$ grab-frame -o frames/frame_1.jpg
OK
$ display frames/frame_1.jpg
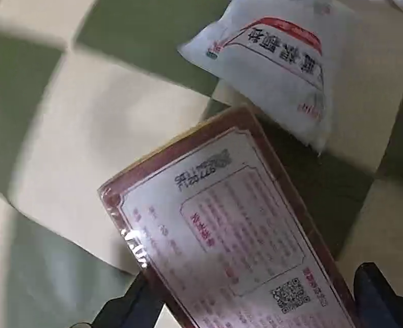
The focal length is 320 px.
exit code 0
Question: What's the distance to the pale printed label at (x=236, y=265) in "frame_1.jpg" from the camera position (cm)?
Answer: 8.2

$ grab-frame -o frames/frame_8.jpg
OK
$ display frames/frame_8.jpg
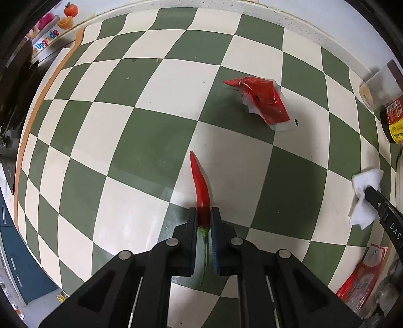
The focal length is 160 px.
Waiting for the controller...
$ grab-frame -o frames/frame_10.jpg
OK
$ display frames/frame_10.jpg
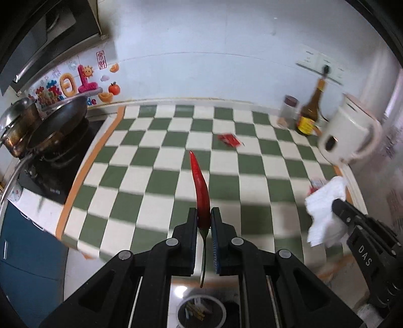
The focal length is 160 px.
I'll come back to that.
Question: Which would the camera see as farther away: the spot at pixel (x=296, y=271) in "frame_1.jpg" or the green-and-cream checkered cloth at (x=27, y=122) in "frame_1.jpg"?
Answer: green-and-cream checkered cloth at (x=27, y=122) in "frame_1.jpg"

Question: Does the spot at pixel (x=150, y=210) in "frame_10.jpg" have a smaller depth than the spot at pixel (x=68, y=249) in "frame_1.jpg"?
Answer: No.

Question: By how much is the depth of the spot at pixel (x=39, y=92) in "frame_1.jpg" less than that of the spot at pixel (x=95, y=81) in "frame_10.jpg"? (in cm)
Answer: 33.5

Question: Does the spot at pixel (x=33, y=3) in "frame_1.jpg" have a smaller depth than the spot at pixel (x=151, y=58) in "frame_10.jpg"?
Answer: Yes.

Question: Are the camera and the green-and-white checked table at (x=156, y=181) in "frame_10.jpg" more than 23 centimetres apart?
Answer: Yes.

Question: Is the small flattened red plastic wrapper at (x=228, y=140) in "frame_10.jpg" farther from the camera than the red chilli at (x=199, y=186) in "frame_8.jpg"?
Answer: Yes.

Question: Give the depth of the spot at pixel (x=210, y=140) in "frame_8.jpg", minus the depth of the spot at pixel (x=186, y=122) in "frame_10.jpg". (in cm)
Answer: -36.9

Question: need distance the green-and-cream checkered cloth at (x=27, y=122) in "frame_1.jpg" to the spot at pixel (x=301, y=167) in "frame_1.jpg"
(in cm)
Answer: 11.9

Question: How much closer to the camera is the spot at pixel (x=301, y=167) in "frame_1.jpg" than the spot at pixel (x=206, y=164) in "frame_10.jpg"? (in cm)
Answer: 29.5

